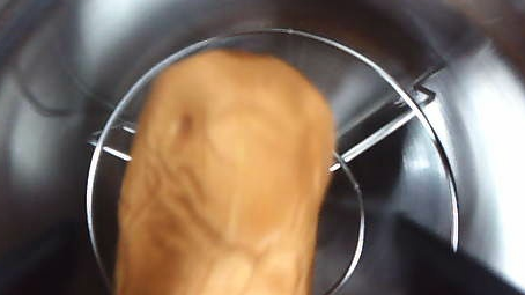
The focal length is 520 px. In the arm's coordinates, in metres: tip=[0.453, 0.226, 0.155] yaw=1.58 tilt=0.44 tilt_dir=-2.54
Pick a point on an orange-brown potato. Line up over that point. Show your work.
Orange-brown potato: at (220, 214)
Spot straight below the gripper: (238, 234)
Offset right in the image ≈ 0.000 m
Offset up in the image ≈ 0.008 m
Image right, in the arm's axes = (cos(yaw), sin(yaw)) = (cos(1.58), sin(1.58)) = (-0.009, 1.000)
Image up, in the arm's axes = (-sin(yaw), cos(yaw)) = (-1.000, -0.009)
Move = offset right × image right + offset up × image up = 0.000 × (-0.009, 1.000) + 0.008 × (-1.000, -0.009) = (-0.008, 0.000) m
Goal = tip + move = (0.453, 0.226) + (-0.008, 0.000) = (0.445, 0.226) m
Distance to move = √((-0.008)² + 0.000²) = 0.008 m
Already lined up (within 0.02 m)? 0.008 < 0.02, so yes
